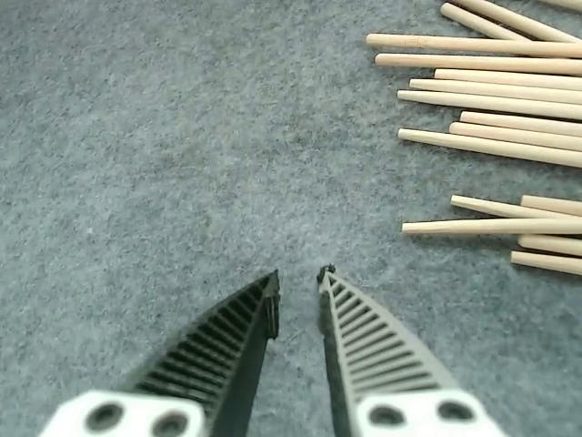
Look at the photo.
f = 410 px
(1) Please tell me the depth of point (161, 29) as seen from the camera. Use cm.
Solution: 27.3
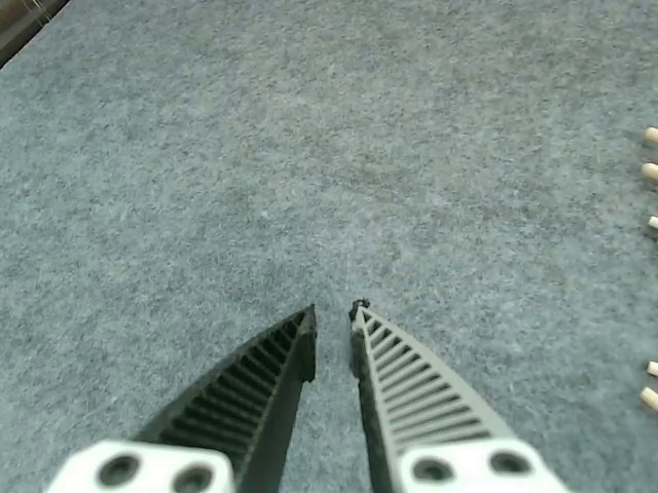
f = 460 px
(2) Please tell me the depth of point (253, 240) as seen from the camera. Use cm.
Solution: 23.2
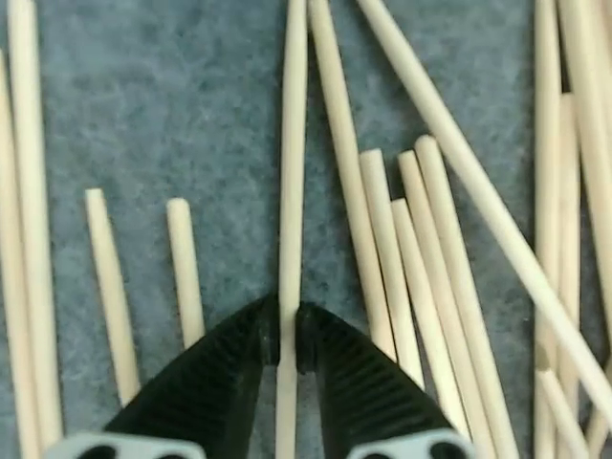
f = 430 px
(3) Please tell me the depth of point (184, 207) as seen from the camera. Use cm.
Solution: 11.1
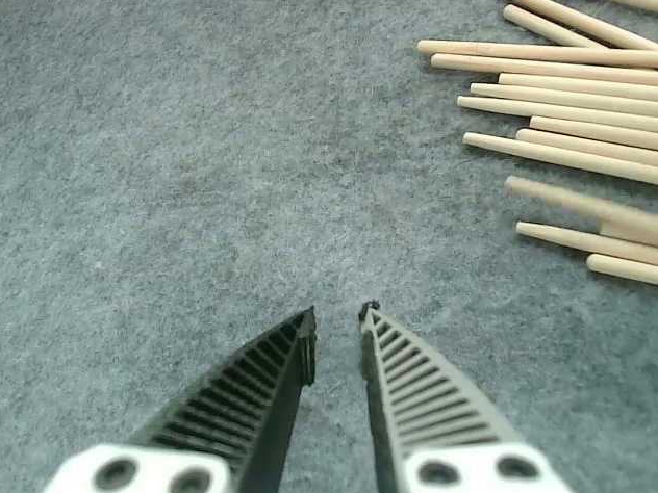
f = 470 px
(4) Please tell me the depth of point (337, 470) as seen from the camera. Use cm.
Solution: 15.4
